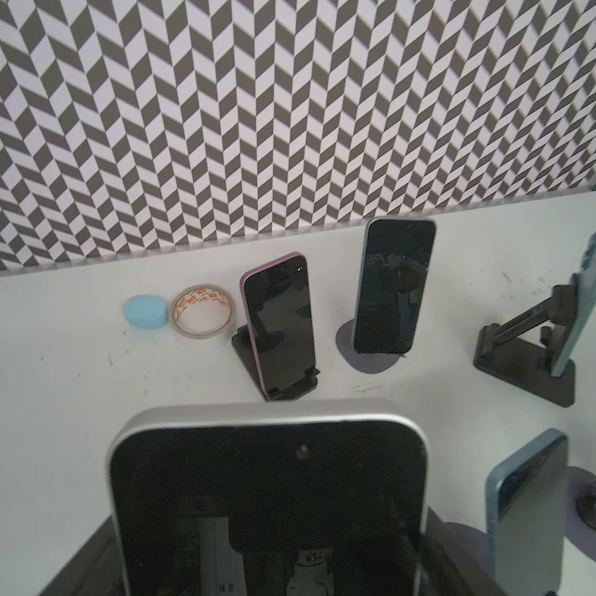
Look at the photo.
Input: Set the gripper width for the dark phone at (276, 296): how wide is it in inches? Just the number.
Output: 2.9
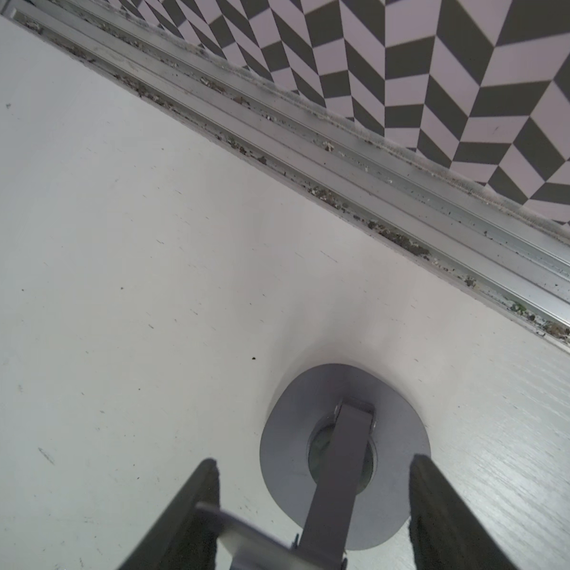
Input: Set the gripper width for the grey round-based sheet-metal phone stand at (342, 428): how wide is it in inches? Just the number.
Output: 3.4
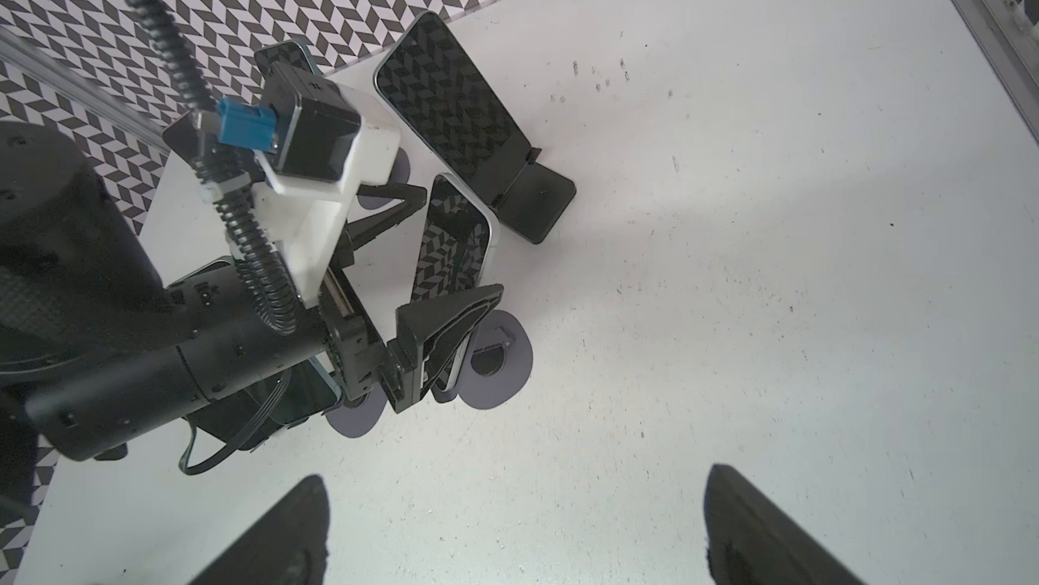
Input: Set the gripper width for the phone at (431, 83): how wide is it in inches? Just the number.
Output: 2.9
